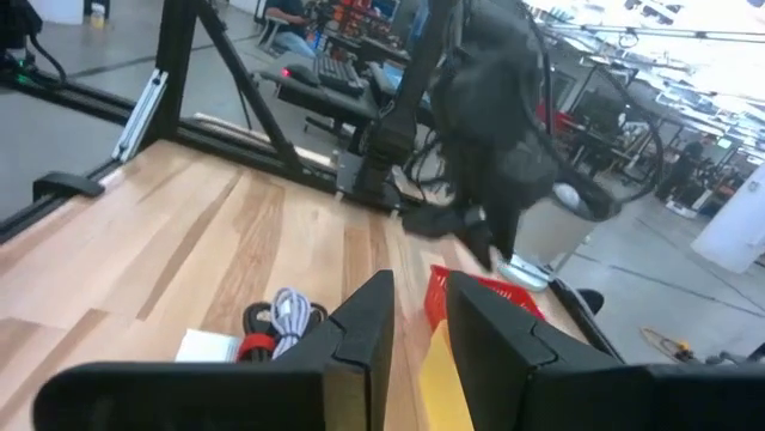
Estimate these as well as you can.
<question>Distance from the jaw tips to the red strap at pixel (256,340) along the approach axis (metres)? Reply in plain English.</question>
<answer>In the pointing direction, the distance still to close between the jaws and the red strap at pixel (256,340) is 0.141m.</answer>
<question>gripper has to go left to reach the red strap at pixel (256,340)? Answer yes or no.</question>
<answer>yes</answer>
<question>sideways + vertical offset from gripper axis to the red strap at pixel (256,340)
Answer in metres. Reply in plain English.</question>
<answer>In the gripper frame, pointing the fingers straight at the red strap at pixel (256,340) calls for a shift of 0.106m to the left and 0.130m down.</answer>
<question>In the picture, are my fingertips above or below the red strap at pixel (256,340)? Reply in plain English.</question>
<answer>In the picture, the fingertips are above the red strap at pixel (256,340).</answer>
